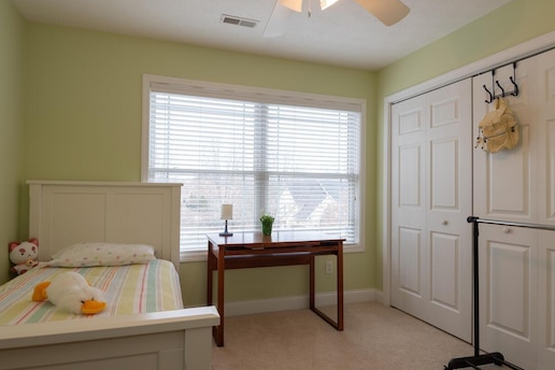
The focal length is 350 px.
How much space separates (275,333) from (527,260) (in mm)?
1820

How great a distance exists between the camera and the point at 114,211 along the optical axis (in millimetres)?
2743

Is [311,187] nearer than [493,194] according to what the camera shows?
No

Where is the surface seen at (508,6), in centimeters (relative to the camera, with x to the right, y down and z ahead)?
(153, -118, 234)

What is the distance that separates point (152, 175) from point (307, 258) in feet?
5.29

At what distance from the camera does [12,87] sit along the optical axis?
2.38 metres

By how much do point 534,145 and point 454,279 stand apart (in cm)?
118

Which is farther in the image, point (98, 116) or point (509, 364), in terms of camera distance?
point (98, 116)

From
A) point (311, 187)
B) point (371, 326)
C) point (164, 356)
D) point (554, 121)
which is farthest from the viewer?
point (311, 187)

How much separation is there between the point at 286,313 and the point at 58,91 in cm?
268

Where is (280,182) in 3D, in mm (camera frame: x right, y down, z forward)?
(24, -29, 3418)

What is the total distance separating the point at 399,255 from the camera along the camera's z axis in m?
3.44

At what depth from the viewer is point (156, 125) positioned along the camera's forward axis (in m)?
3.01

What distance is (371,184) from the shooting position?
373 cm

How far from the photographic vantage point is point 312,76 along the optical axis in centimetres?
349

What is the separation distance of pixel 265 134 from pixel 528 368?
2.58 m

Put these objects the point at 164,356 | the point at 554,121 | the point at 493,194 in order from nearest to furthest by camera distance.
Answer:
the point at 164,356 < the point at 554,121 < the point at 493,194

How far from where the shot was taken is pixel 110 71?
282 cm

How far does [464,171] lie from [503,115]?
20.9 inches

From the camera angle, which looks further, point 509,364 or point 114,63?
point 114,63

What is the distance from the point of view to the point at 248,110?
330 cm

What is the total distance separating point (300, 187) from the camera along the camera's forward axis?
350cm

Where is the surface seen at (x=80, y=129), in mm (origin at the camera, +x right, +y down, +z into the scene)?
(-1569, -442, 2760)
